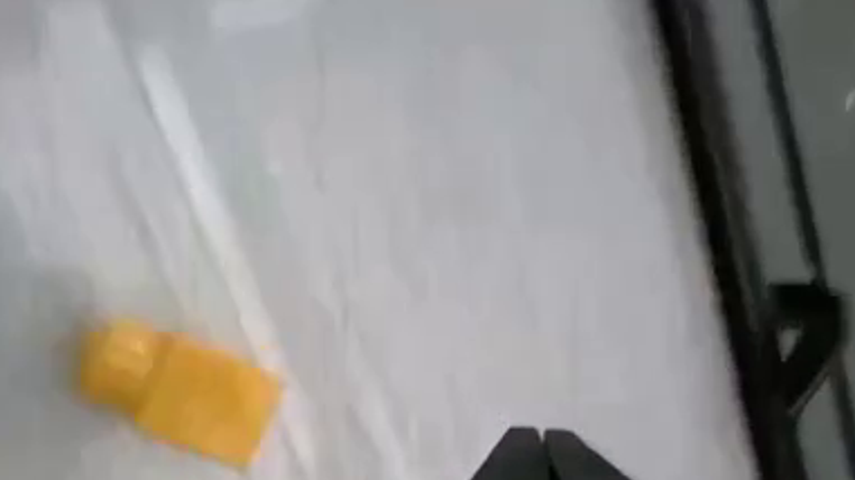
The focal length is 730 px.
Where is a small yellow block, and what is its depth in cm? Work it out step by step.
Pixel: (198, 398)
Opposite edges: (84, 352), (268, 426)
Apparent size = sqrt((268 - 84)^2 + (426 - 352)^2) = 198 px
Actual size: about 5.9 cm
Distance = focal length * actual size / apparent size = 730 * 5.9 / 198 = 21.8 cm
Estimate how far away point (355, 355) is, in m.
0.285
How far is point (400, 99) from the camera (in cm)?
29.2
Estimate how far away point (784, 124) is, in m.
1.710
